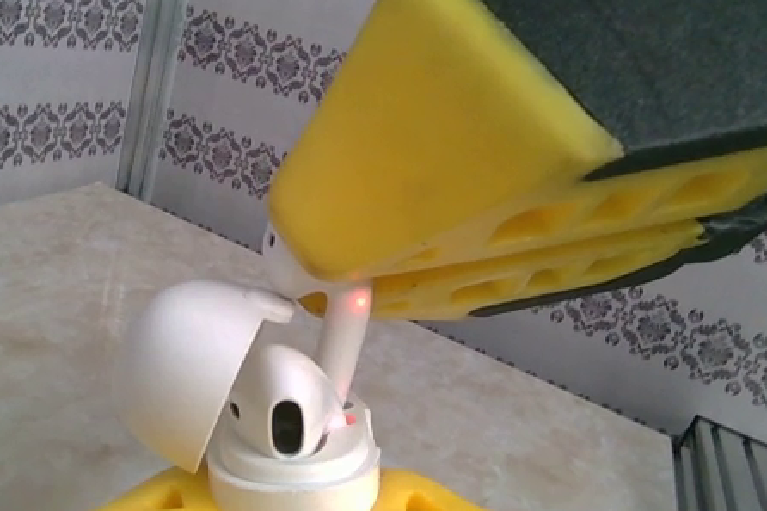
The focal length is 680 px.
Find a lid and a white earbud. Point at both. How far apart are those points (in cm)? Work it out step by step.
Lid: at (184, 351), depth ≈ 7.7 cm
White earbud: at (284, 403), depth ≈ 7.6 cm
Offset in the image plane ≈ 1.3 cm
Depth offset = 7.7 - 7.6 = 0.1 cm
Straight-line distance = √(offset in the image plane² + depth offset²) = √(1.3² + 0.1²) = 1.3 cm
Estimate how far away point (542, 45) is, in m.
0.074
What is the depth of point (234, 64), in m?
0.835
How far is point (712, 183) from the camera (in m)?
0.086
